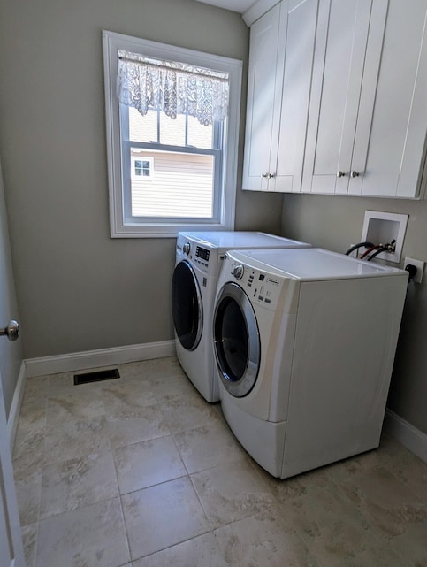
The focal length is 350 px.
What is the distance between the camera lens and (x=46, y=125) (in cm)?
218

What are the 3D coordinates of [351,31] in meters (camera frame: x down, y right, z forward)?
(-1.14, 0.63, 1.56)

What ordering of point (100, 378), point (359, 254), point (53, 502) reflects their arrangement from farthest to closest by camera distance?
1. point (100, 378)
2. point (359, 254)
3. point (53, 502)

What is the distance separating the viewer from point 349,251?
1.97 meters

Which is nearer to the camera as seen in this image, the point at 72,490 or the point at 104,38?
the point at 72,490

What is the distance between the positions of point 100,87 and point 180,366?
192cm

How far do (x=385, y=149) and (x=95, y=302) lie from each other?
2.02 metres

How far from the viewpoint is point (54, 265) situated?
237cm

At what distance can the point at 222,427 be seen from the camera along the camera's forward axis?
1.94 metres

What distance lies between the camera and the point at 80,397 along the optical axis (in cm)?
223

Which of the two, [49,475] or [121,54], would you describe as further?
[121,54]

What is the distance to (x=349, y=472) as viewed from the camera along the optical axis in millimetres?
1633

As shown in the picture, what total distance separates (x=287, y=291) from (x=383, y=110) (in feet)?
2.87

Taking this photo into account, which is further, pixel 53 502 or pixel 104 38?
pixel 104 38

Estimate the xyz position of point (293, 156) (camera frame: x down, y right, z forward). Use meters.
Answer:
(-0.75, 0.48, 2.03)

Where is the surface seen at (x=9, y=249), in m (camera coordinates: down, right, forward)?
(-0.20, -1.21, 2.19)

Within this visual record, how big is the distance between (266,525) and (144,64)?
8.48 ft

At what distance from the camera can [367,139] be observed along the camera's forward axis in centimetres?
151

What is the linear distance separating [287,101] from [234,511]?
7.03 feet

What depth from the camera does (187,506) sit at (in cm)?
146

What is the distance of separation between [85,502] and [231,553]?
636mm

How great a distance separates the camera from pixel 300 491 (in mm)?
1532

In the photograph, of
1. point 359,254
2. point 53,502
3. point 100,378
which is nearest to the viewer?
point 53,502
